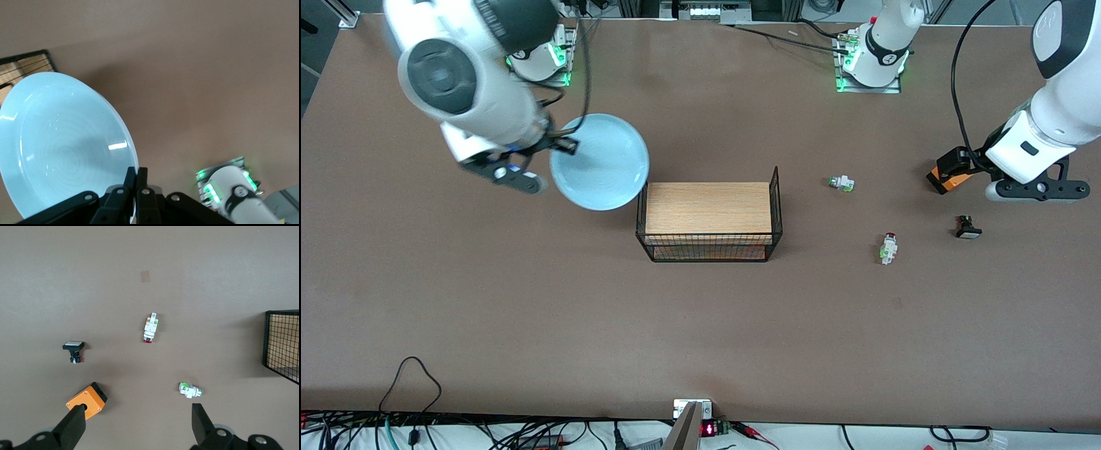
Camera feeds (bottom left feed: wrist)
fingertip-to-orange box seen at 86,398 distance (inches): 14.7
